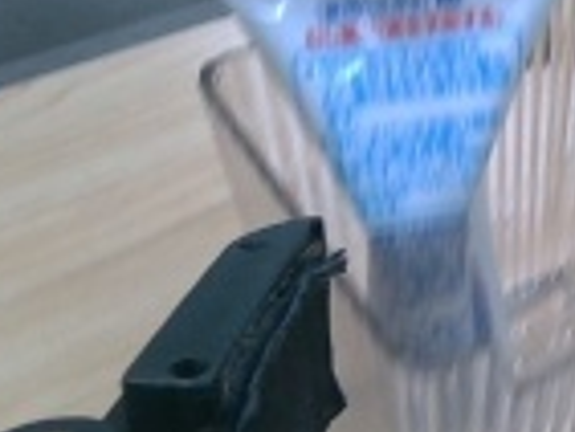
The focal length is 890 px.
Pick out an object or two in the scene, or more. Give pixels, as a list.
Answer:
- clear ribbed plastic box [572,275]

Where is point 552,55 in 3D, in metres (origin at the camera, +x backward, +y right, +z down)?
(-0.241, 0.074, -0.046)

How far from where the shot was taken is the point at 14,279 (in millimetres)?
325

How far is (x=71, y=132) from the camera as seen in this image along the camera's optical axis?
383mm

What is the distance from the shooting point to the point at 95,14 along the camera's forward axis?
5.296 ft

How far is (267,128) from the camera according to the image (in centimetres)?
21.2

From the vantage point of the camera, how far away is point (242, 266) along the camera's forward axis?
0.091 meters

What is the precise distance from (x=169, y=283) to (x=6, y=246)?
2.50 inches

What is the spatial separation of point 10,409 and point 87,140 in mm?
129

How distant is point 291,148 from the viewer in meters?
0.212

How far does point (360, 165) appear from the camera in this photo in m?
0.181

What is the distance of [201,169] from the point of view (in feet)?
1.170

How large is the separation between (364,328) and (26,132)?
10.29 inches

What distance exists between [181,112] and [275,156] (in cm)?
18.2

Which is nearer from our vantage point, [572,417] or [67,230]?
[572,417]

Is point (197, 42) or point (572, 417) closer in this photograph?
point (572, 417)

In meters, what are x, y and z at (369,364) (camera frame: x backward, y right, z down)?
(-0.166, 0.016, 0.028)
